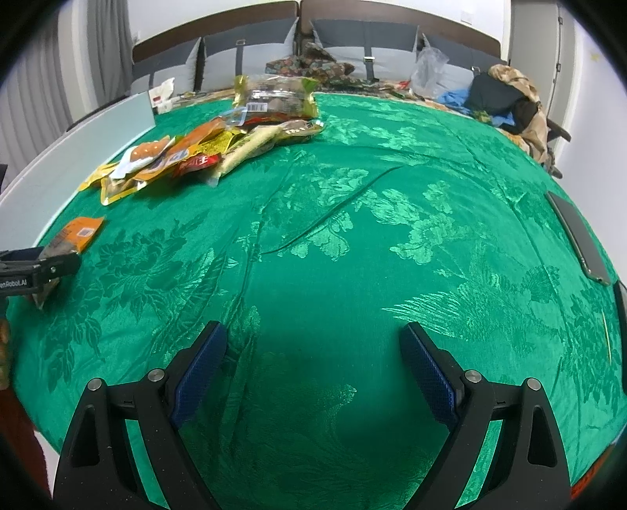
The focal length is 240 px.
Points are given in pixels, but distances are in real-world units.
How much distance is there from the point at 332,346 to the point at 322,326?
0.041 ft

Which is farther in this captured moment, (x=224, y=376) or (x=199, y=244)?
(x=199, y=244)

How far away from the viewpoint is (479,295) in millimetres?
129

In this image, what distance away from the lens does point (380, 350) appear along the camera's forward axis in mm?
112

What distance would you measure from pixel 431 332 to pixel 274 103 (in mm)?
342

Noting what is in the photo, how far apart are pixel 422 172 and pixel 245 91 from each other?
0.271 metres

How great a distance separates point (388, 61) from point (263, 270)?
1.329 meters

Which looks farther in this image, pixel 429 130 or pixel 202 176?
pixel 429 130

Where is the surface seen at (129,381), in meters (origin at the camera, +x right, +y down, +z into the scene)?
(-0.102, 0.068, 0.095)

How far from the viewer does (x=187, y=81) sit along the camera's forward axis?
40.52 inches

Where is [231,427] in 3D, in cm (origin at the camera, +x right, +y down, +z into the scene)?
(-3.6, 7.7, 8.7)

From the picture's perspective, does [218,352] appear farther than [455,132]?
No

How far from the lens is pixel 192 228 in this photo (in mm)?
174

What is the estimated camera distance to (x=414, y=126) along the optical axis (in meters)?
0.336

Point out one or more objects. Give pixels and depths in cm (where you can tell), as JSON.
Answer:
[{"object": "bed", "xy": [352, 243], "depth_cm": 16.0}, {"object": "walls", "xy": [595, 98]}, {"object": "dark brown headboard", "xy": [241, 20]}]

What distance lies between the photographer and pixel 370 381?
4.02 inches

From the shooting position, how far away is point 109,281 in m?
0.140

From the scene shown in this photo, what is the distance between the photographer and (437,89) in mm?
890
